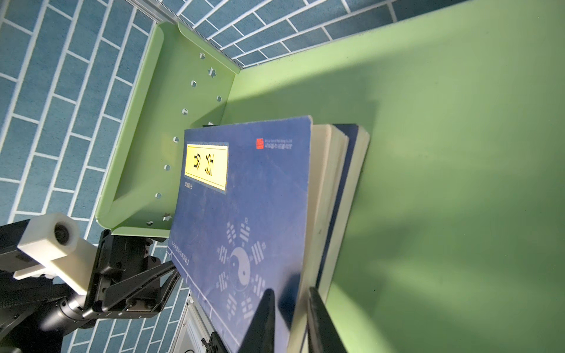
Question: Give three numbers, x, y, z, in m: the position of the shelved navy book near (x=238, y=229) relative to the camera, with axes x right, y down, z forward.
Answer: (-0.032, 0.028, 0.130)

Question: pos of the yellow label relative to cam, x right, y down, z forward, in m
Answer: (-0.069, -0.022, 0.172)

